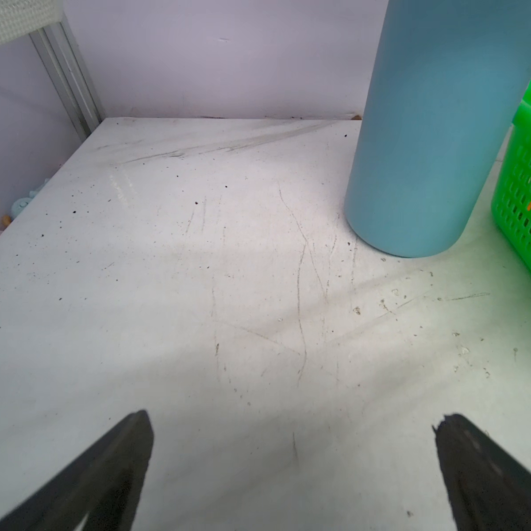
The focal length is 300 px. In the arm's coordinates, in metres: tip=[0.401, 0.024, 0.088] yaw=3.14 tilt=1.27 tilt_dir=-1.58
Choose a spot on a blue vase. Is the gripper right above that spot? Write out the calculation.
Blue vase: at (432, 138)
Going straight down, the gripper lands at: (301, 482)
Gap right in the picture ~ 0.076 m
Gap up in the picture ~ 0.134 m
Picture right, in the arm's axes = (cos(yaw), sin(yaw)) = (cos(3.14), sin(3.14)) = (-1.000, 0.002)
Picture up, in the arm's axes = (-sin(yaw), cos(yaw)) = (-0.002, -1.000)
Move = gap right * picture right + gap up * picture up = 0.076 * (-1.000, 0.002) + 0.134 * (-0.002, -1.000) = (-0.076, -0.134) m
Target = tip + move = (0.401, 0.024) + (-0.076, -0.134) = (0.325, -0.110) m
Distance to move = sqrt((-0.076)**2 + (-0.134)**2) = 0.154 m
Lined up (within 0.02 m)? 0.154 >= 0.02, so no
